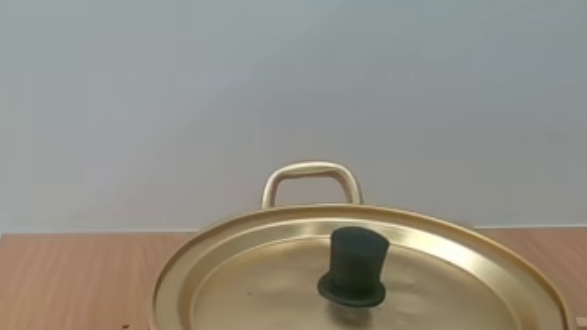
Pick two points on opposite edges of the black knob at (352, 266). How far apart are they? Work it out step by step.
True size ≈ 3.1 cm
Endpoints: (350, 306), (355, 227)
Size in the image = √((355 - 350)² + (306 - 227)²) = 79 px
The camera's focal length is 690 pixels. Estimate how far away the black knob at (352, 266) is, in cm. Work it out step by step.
Distance = focal length × true size / size in the image = 690 × 3.1 / 79 = 27.1 cm
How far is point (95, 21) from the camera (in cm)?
41.5
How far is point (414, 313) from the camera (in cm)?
26.8
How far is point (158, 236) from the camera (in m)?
0.489
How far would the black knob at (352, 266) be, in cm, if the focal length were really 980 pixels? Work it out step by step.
Distance = focal length × true size / size in the image = 980 × 3.1 / 79 = 38.5 cm
